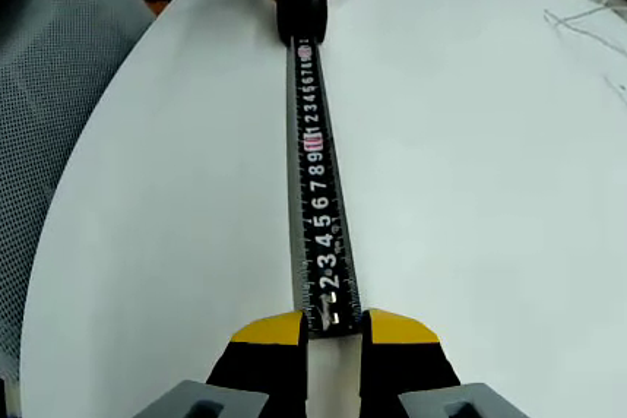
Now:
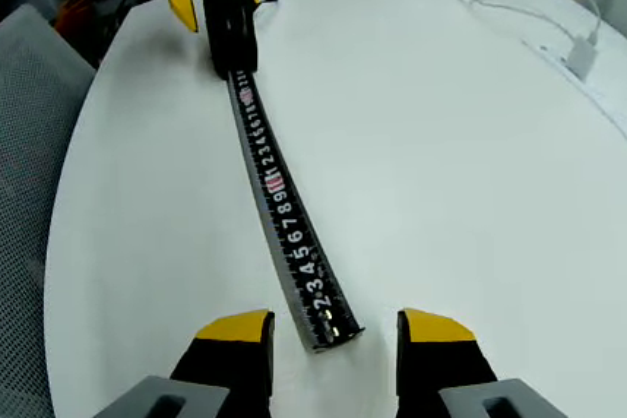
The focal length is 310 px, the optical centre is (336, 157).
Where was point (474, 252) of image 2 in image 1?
[516, 291]
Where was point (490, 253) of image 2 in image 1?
[531, 296]
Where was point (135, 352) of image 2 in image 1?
[119, 310]
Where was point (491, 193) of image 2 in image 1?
[547, 229]
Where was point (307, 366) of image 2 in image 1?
hidden
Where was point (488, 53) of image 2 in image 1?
[567, 79]
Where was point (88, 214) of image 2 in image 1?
[112, 154]
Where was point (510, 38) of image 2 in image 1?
[589, 69]
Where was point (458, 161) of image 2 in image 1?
[520, 186]
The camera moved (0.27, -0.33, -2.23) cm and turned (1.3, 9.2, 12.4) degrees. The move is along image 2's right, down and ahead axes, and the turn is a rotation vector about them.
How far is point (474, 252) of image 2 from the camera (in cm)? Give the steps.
Match in image 1: (516, 291)
Lens distortion: too large to triangulate
Depth ≈ 16.9 cm
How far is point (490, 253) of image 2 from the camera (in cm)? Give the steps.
Match in image 1: (531, 296)
Lens distortion: too large to triangulate
Depth ≈ 16.8 cm
